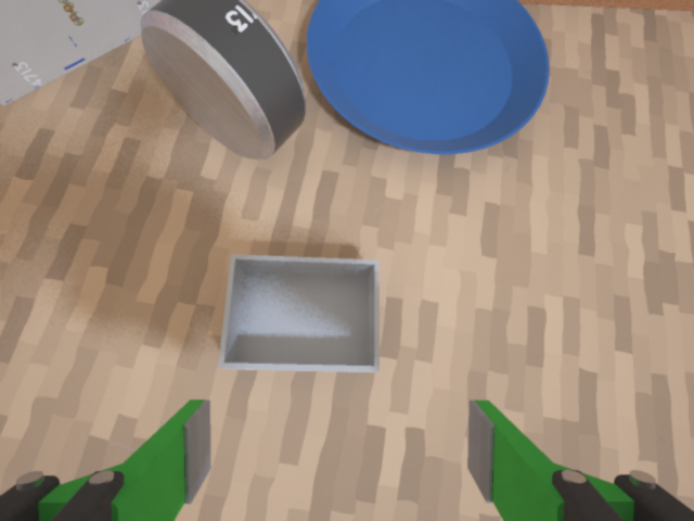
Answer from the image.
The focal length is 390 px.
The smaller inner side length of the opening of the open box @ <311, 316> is 5 centimetres.
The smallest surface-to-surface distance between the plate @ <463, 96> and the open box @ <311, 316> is 7 centimetres.
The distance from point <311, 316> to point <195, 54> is 14 centimetres.
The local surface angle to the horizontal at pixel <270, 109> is 68 degrees.
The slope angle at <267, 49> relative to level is 40 degrees.
